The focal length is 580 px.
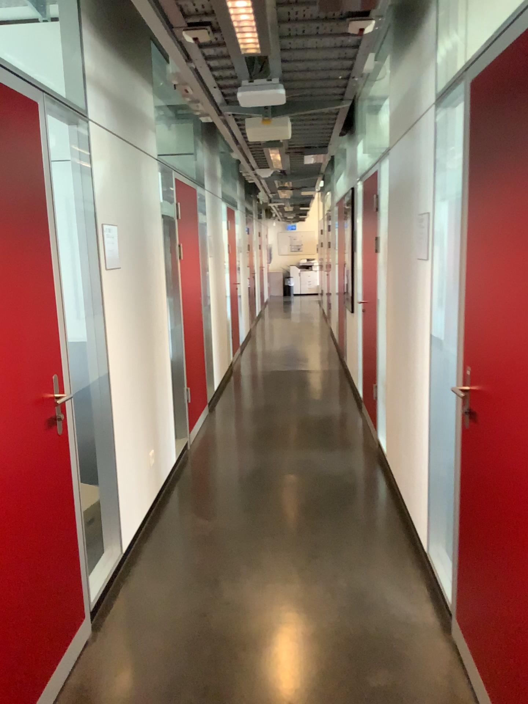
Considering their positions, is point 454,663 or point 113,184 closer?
point 454,663

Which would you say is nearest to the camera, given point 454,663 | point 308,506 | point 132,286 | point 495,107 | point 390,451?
point 495,107

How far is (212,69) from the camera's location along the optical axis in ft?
7.95

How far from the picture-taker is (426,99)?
278 cm

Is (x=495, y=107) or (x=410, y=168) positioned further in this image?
(x=410, y=168)

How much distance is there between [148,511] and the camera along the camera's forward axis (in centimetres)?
354

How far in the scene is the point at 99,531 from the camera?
2852 mm

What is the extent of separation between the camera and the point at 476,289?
190 cm

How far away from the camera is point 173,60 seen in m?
2.40

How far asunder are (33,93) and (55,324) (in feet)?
2.66

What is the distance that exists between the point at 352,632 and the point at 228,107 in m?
2.58

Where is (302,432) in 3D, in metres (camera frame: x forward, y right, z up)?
(4.87, 0.33, -0.73)

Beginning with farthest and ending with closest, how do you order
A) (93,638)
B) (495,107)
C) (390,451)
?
(390,451) > (93,638) > (495,107)

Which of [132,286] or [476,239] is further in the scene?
[132,286]

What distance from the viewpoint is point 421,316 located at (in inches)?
119

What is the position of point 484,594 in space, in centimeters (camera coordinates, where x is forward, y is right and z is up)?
(186, 71, -80)

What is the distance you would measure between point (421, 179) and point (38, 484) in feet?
7.31

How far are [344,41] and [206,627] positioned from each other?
242 cm

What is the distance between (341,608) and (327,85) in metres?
2.36

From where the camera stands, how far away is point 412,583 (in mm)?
2686

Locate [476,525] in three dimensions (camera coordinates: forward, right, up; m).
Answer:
(1.94, 0.71, -0.60)

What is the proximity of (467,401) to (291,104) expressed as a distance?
1857 millimetres

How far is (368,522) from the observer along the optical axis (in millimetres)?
3293
